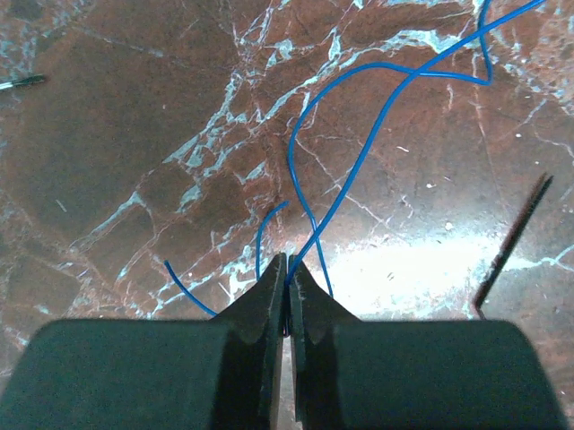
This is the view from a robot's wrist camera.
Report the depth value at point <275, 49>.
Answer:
Approx. 16.0 cm.
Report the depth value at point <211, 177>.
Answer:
Approx. 17.5 cm.
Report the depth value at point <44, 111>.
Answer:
Approx. 16.6 cm.
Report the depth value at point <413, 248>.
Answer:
Approx. 18.6 cm.
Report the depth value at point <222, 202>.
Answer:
Approx. 17.9 cm.
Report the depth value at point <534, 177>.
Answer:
Approx. 17.6 cm.
